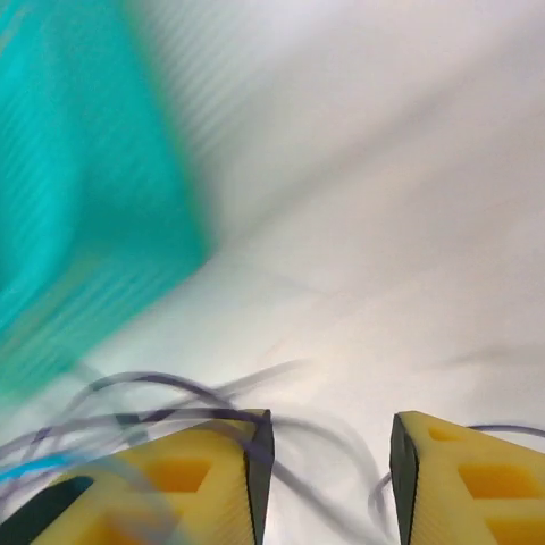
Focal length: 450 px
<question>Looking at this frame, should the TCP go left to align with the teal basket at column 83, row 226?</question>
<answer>yep</answer>
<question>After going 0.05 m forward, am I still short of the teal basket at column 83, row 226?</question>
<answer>yep</answer>
